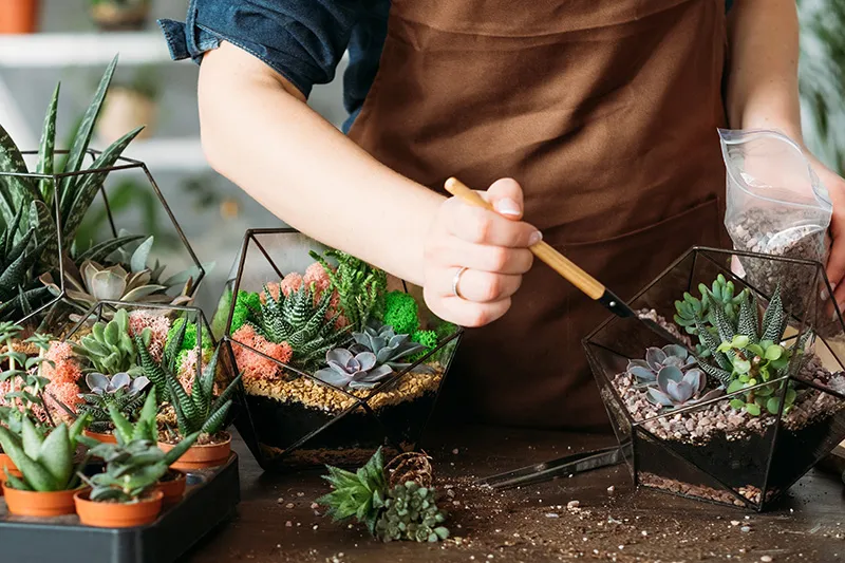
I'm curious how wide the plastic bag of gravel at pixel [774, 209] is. Approximately 8.4 cm
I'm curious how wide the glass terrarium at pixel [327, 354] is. Approximately 20.5 cm
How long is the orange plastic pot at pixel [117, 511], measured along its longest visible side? Approximately 5.5 cm
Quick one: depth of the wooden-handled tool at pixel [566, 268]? Approximately 102.9 cm
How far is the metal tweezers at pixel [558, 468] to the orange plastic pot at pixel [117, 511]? Approximately 37.6 cm
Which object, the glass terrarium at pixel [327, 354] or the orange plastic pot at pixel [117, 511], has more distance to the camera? The glass terrarium
